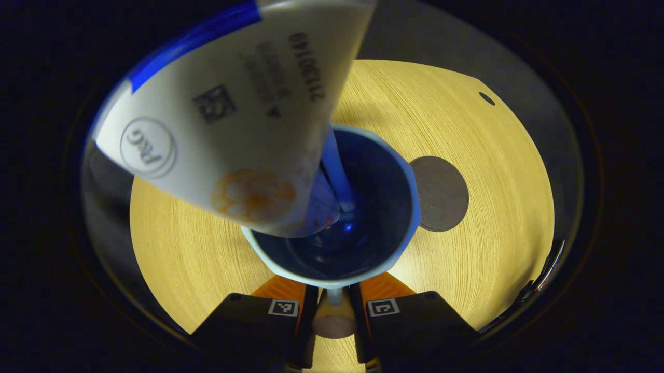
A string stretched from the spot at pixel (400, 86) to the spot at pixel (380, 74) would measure 2.1 inches.
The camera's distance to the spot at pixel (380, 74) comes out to 10.1 inches.
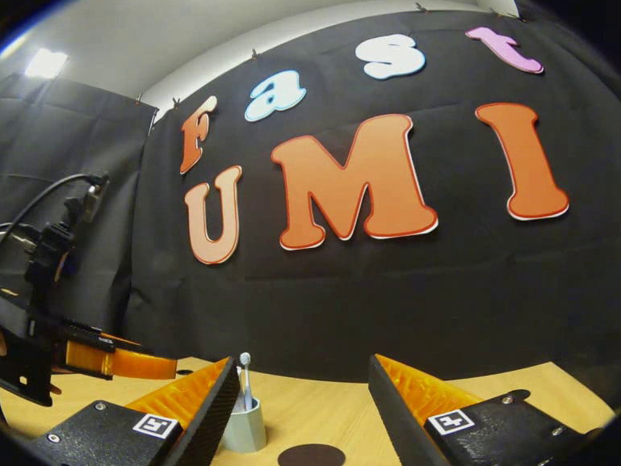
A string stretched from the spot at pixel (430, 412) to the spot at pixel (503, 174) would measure 19.7 inches.
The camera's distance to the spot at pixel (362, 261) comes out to 20.6 inches.
